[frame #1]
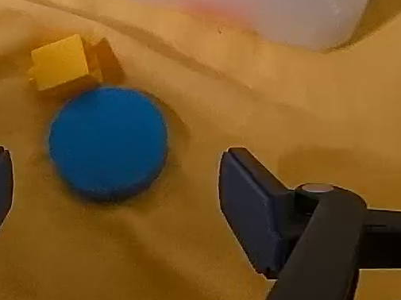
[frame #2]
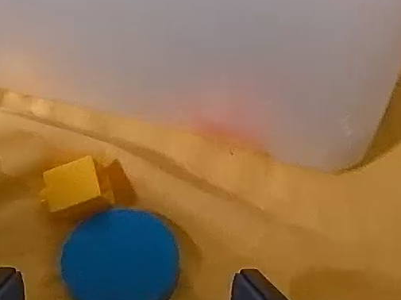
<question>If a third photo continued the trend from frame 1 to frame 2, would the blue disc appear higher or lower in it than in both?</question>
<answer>Lower.</answer>
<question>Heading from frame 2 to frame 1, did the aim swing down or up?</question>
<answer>Down.</answer>
